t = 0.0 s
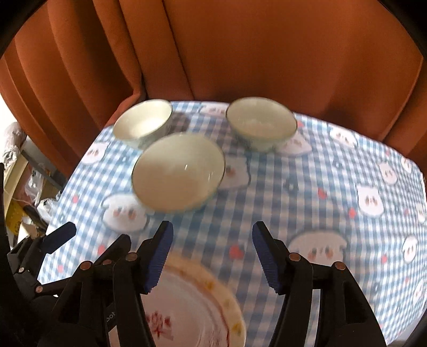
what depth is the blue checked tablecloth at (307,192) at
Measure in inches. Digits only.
9.9

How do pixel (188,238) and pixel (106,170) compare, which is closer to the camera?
pixel (188,238)

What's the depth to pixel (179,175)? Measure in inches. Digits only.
9.8

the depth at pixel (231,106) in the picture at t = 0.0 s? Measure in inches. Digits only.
10.8

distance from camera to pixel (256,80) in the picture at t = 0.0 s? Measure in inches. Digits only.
12.3

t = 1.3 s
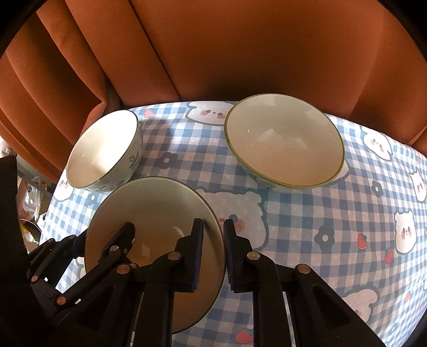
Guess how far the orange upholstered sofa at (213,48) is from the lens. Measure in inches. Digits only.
7.1

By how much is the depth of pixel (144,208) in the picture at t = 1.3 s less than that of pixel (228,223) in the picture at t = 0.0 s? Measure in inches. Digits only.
3.9

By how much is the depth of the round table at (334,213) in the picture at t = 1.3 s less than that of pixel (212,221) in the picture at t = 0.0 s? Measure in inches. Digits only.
3.1

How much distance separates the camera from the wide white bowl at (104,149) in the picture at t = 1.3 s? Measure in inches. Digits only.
8.3

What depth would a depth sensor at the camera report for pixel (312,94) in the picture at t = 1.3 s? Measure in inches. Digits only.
8.3

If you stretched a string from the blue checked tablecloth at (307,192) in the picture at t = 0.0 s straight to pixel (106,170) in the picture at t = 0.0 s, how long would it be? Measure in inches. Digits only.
15.9

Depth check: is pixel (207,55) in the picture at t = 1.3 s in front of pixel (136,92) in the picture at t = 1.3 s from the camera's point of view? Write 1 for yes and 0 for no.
1

